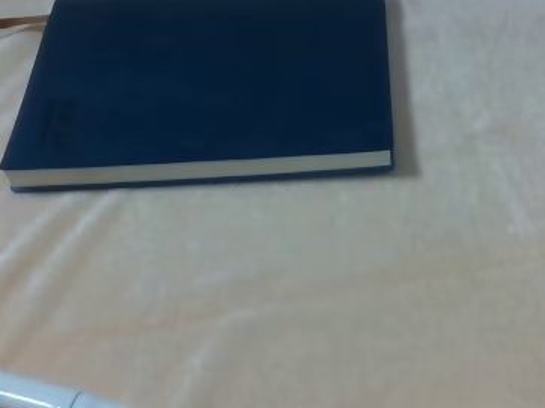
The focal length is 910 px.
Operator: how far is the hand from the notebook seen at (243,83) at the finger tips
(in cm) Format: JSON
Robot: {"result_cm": 41}
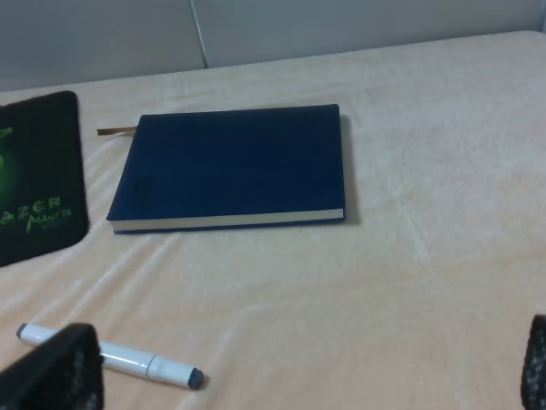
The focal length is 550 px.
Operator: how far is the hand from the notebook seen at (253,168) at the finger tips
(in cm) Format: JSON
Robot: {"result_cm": 41}
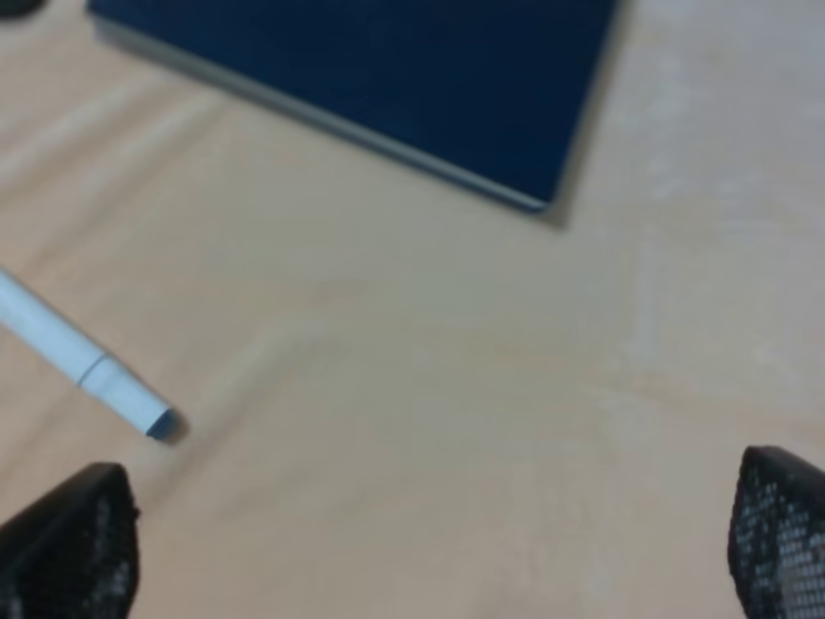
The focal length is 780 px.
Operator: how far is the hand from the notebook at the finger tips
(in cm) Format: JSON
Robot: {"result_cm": 26}
